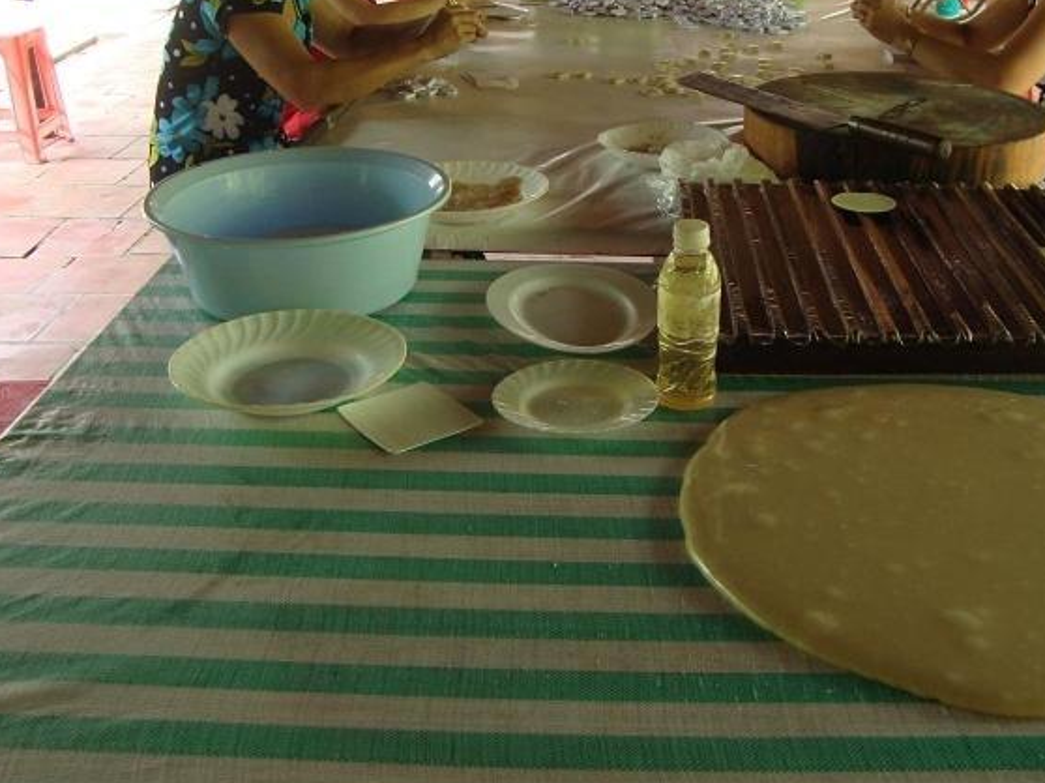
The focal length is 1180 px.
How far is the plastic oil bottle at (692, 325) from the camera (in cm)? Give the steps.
Endpoints: (689, 218), (687, 410)
Actual size ≈ 17.8 cm
Size in pixels = √((689 - 687)² + (410 - 218)²) = 192 px
Distance = focal length × actual size / size in pixels = 1180 × 17.8 / 192 = 109.4 cm
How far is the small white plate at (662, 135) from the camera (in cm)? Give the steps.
Endpoints: (597, 136), (724, 136)
Actual size ≈ 20.8 cm
Size in pixels = 724 - 597 = 127 px
Distance = focal length × actual size / size in pixels = 1180 × 20.8 / 127 = 193.3 cm
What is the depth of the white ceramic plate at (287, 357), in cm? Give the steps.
Endpoints: (166, 364), (404, 363)
Actual size ≈ 23.3 cm
Size in pixels = √((404 - 166)² + (364 - 363)²) = 238 px
Distance = focal length × actual size / size in pixels = 1180 × 23.3 / 238 = 115.5 cm
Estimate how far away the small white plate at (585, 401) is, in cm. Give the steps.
Endpoints: (491, 396), (657, 396)
Actual size ≈ 16.0 cm
Size in pixels = 657 - 491 = 166 px
Distance = focal length × actual size / size in pixels = 1180 × 16.0 / 166 = 113.7 cm
